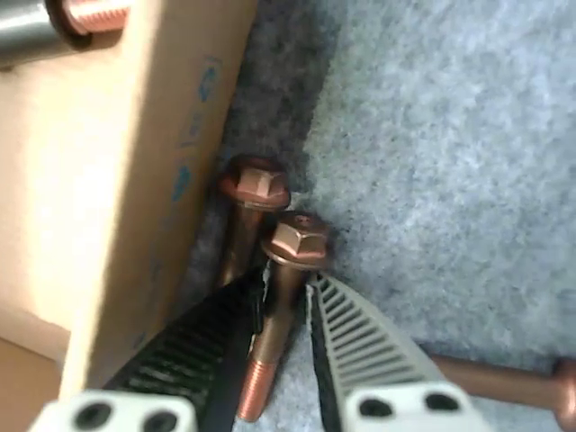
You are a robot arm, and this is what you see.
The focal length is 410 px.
Question: camera to the held bolt near (298, 240) distance pls
Answer: 10 cm

Question: Calculate the distance from the held bolt near (298, 240) to the spot at (428, 58).
Answer: 6 cm

Question: depth of the spot at (360, 148)
Answer: 11 cm

Question: The spot at (221, 274) farther than the spot at (363, 360) by?
Answer: 3 cm

